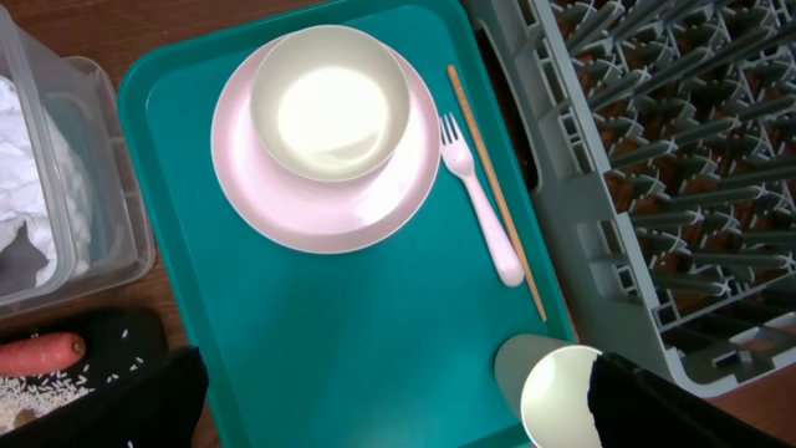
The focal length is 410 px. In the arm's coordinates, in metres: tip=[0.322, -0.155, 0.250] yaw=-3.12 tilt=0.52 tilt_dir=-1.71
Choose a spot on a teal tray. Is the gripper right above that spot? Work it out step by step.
Teal tray: pixel (350, 349)
Where the gripper would land: (369, 282)
Error right in the picture ~ -0.016 m
Error up in the picture ~ -0.057 m
Picture right, in the arm's axes = (cos(yaw), sin(yaw)) = (cos(-3.12), sin(-3.12)) = (-1.000, -0.022)
Picture up, in the arm's axes = (-sin(yaw), cos(yaw)) = (0.022, -1.000)
Move = error right * picture right + error up * picture up = -0.016 * (-1.000, -0.022) + (-0.057) * (0.022, -1.000) = (0.015, 0.057) m
Target = tip + move = (0.322, -0.155) + (0.015, 0.057) = (0.337, -0.098) m
Distance to move = sqrt(0.015**2 + 0.057**2) = 0.059 m
Lined up (within 0.02 m)? 0.059 >= 0.02, so no
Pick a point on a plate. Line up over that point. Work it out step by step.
Plate: pixel (319, 217)
Where the gripper would land: (369, 282)
Error right in the picture ~ -0.044 m
Error up in the picture ~ 0.055 m
Picture right, in the arm's axes = (cos(yaw), sin(yaw)) = (cos(-3.12), sin(-3.12)) = (-1.000, -0.022)
Picture up, in the arm's axes = (-sin(yaw), cos(yaw)) = (0.022, -1.000)
Move = error right * picture right + error up * picture up = -0.044 * (-1.000, -0.022) + 0.055 * (0.022, -1.000) = (0.045, -0.054) m
Target = tip + move = (0.322, -0.155) + (0.045, -0.054) = (0.367, -0.209) m
Distance to move = sqrt(0.045**2 + (-0.054)**2) = 0.070 m
Lined up to begin with (within 0.02 m)? 0.070 >= 0.02, so no
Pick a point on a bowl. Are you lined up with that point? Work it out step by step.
Bowl: pixel (330, 106)
Where the gripper would land: (369, 282)
Error right in the picture ~ -0.036 m
Error up in the picture ~ 0.149 m
Picture right, in the arm's axes = (cos(yaw), sin(yaw)) = (cos(-3.12), sin(-3.12)) = (-1.000, -0.022)
Picture up, in the arm's axes = (-sin(yaw), cos(yaw)) = (0.022, -1.000)
Move = error right * picture right + error up * picture up = -0.036 * (-1.000, -0.022) + 0.149 * (0.022, -1.000) = (0.039, -0.148) m
Target = tip + move = (0.322, -0.155) + (0.039, -0.148) = (0.361, -0.303) m
Distance to move = sqrt(0.039**2 + (-0.148)**2) = 0.153 m
Lined up (within 0.02 m)? 0.153 >= 0.02, so no
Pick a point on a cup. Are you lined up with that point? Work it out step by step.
Cup: pixel (542, 365)
Where the gripper would land: (369, 282)
Error right in the picture ~ 0.115 m
Error up in the picture ~ -0.049 m
Picture right, in the arm's axes = (cos(yaw), sin(yaw)) = (cos(-3.12), sin(-3.12)) = (-1.000, -0.022)
Picture up, in the arm's axes = (-sin(yaw), cos(yaw)) = (0.022, -1.000)
Move = error right * picture right + error up * picture up = 0.115 * (-1.000, -0.022) + (-0.049) * (0.022, -1.000) = (-0.116, 0.046) m
Target = tip + move = (0.322, -0.155) + (-0.116, 0.046) = (0.206, -0.109) m
Distance to move = sqrt((-0.116)**2 + 0.046**2) = 0.125 m
Lined up (within 0.02 m)? 0.125 >= 0.02, so no
